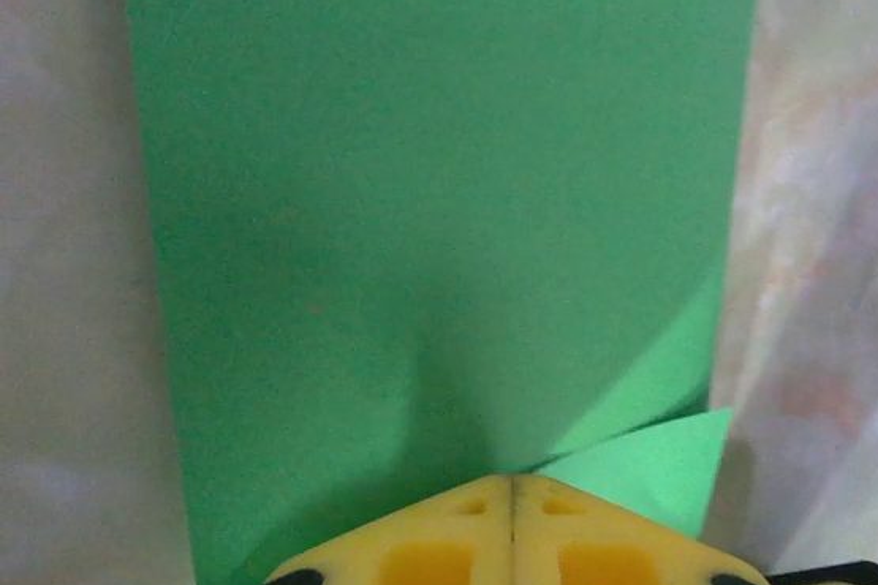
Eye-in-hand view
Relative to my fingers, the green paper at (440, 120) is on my left.
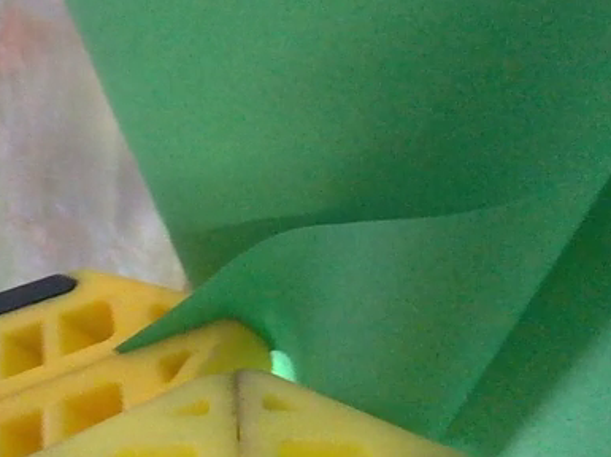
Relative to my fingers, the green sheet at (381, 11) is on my right.
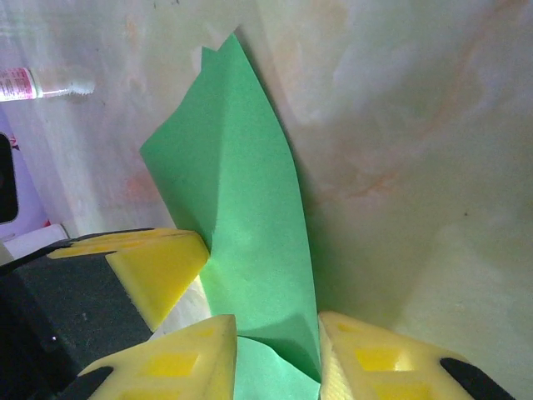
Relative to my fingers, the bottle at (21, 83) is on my left.
